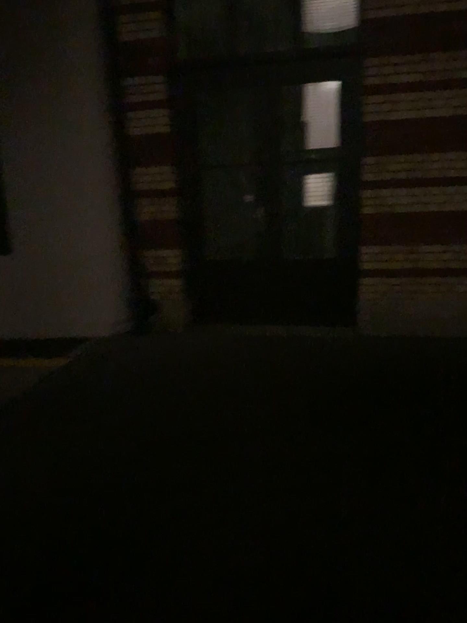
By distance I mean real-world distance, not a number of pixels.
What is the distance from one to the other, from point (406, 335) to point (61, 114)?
370 centimetres

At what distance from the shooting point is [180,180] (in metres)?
4.97

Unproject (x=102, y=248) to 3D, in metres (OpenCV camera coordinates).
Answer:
(-1.25, -0.54, 5.00)

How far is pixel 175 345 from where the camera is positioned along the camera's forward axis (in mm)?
4703

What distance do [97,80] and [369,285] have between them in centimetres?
306

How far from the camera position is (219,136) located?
4.95 meters

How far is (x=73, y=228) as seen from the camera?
4.93 metres

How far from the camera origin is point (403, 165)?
4422 millimetres

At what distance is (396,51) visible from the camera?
4.26 meters

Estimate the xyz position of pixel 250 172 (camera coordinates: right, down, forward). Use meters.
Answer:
(0.17, -1.26, 4.98)

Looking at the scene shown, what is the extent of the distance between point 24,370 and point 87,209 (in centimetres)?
161

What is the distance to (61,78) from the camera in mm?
4652

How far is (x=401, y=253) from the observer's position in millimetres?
4590

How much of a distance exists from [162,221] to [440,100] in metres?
2.62

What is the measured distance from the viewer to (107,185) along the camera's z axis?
4895mm

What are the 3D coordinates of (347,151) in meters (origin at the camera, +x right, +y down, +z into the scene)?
(1.04, -1.39, 4.70)
